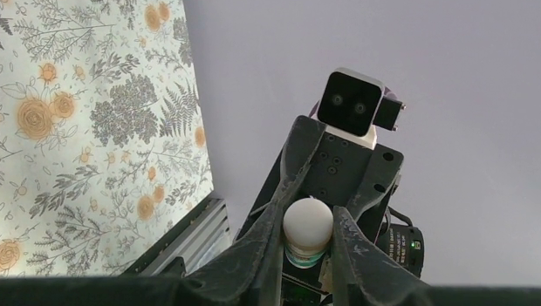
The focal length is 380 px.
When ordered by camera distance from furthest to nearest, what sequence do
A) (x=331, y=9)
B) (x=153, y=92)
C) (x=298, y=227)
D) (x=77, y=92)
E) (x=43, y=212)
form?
(x=331, y=9) > (x=153, y=92) > (x=77, y=92) > (x=43, y=212) > (x=298, y=227)

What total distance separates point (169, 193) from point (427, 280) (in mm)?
631

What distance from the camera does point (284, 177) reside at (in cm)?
20.4

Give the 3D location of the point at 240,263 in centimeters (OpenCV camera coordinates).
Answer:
(-0.7, 2.7, 9.1)

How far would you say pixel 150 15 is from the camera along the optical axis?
2.066 feet

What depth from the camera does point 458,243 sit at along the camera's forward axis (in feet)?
2.50

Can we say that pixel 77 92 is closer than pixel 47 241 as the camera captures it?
No

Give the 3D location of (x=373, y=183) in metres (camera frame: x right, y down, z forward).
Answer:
(0.063, 0.019, 0.221)

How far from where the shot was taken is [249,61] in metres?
0.76

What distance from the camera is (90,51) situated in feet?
1.66

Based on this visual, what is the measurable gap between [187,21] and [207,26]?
0.126 feet

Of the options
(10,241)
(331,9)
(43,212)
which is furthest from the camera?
(331,9)

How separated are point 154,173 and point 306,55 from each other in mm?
353

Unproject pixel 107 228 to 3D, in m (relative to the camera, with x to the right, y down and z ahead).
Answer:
(-0.216, 0.102, 0.524)

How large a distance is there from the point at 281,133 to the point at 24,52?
18.44 inches

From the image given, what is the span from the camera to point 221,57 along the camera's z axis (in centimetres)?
77.3

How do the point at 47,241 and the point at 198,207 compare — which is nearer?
the point at 47,241

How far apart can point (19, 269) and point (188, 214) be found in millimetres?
361

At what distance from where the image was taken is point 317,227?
122 millimetres

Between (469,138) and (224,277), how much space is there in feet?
2.40

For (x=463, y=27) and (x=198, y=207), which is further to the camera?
(x=198, y=207)

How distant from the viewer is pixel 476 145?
69.2 cm

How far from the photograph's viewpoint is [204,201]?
2.732 ft
